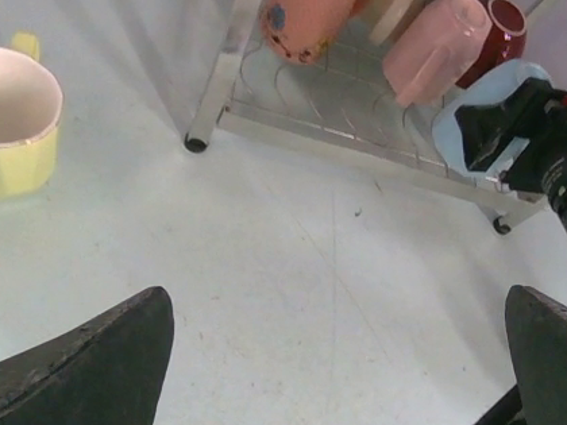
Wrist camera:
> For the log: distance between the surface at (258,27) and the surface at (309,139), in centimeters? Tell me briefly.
The straight-line distance between the surface at (258,27) and the surface at (309,139) is 19.8 centimeters.
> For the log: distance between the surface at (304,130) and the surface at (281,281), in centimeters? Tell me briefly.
The straight-line distance between the surface at (304,130) and the surface at (281,281) is 15.0 centimeters.
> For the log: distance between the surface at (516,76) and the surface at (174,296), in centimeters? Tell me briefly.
The straight-line distance between the surface at (516,76) and the surface at (174,296) is 36.7 centimeters.
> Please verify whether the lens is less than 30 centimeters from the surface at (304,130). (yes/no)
No.
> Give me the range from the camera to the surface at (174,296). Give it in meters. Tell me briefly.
From where the picture was taken, the surface at (174,296) is about 0.527 meters away.
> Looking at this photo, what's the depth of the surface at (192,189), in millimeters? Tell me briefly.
The camera sees the surface at (192,189) at a depth of 576 millimeters.
